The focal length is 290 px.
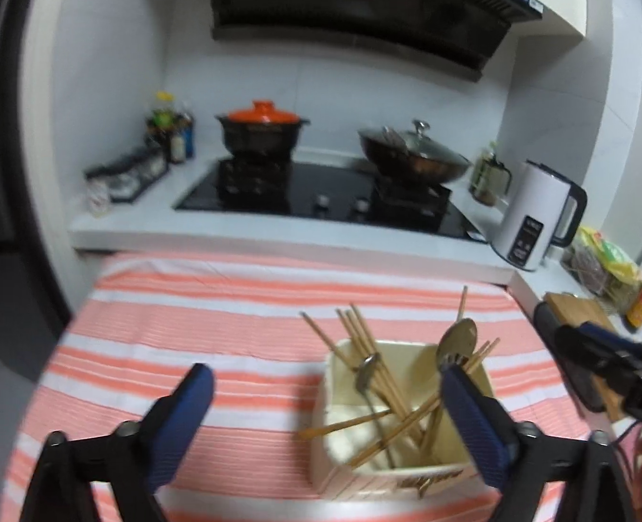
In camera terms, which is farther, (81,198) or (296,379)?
(81,198)

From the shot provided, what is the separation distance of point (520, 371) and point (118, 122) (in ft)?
3.541

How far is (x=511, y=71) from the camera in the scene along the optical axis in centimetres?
78.8

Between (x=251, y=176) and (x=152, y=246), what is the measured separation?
31.0 cm

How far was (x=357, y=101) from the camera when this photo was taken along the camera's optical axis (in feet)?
2.969

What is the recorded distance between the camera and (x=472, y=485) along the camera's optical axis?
0.777ft

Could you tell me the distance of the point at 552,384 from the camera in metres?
0.359

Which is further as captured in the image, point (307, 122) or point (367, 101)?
point (367, 101)

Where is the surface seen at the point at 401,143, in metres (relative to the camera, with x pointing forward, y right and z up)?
(0.511, 0.150, 0.225)

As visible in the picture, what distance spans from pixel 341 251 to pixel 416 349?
0.294 meters

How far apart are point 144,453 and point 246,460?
9.84 inches

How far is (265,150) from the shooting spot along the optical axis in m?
0.690

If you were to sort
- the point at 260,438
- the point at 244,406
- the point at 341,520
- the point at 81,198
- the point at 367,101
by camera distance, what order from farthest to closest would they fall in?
the point at 367,101 → the point at 81,198 → the point at 244,406 → the point at 260,438 → the point at 341,520

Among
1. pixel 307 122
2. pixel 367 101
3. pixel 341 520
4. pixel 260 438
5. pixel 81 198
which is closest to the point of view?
pixel 341 520

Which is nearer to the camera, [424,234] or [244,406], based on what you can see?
[244,406]

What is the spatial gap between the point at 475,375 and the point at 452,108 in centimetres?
100.2

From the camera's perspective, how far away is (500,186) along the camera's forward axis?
917mm

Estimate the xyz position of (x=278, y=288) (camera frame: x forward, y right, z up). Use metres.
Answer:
(0.491, -0.072, -0.045)

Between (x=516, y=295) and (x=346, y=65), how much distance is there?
861 millimetres

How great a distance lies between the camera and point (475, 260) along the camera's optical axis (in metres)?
0.575

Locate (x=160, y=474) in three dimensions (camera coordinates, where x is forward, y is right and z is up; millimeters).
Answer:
(60, -48, -62)

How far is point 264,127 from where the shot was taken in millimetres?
636

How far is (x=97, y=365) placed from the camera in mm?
304
